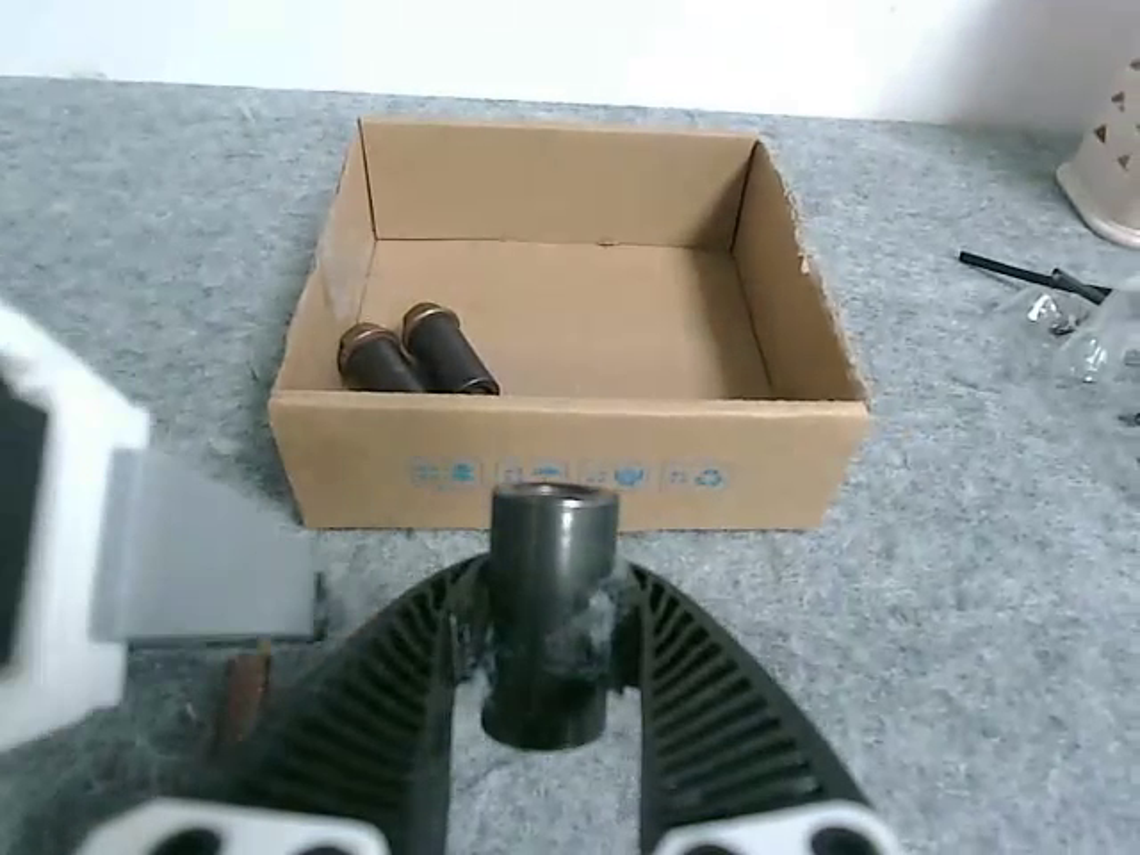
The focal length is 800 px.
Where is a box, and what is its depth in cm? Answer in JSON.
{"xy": [624, 268], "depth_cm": 32.4}
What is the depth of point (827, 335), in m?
0.24
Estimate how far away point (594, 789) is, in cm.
18.6
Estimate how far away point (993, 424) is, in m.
0.28
